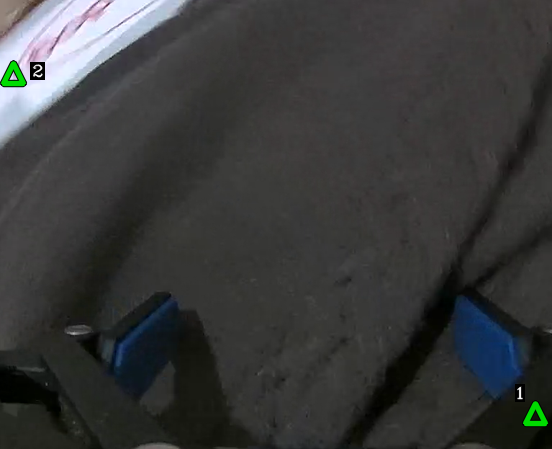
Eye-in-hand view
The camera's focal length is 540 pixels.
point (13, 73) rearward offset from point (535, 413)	28.1 cm.
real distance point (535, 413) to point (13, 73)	38.6 cm.
